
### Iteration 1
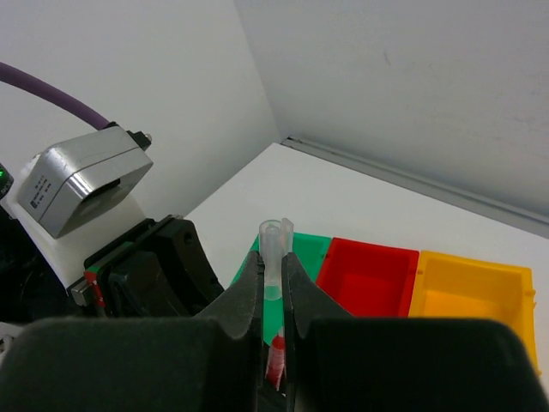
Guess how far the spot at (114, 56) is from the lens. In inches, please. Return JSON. {"value_in": 24.6}
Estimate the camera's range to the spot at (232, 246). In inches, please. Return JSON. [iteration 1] {"value_in": 25.4}

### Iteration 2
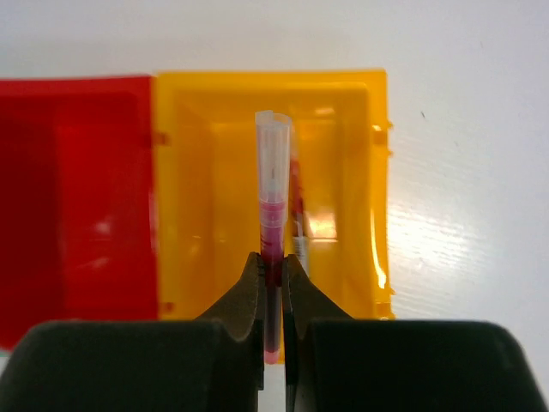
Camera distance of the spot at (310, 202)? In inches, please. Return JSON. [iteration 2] {"value_in": 9.8}
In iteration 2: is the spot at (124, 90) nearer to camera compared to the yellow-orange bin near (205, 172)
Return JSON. {"value": true}
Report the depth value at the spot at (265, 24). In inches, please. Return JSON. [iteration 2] {"value_in": 9.9}
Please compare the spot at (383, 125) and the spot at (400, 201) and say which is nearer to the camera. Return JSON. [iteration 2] {"value": "spot at (383, 125)"}
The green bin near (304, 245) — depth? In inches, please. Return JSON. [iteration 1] {"value_in": 20.4}
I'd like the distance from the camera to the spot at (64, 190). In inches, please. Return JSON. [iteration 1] {"value_in": 5.1}
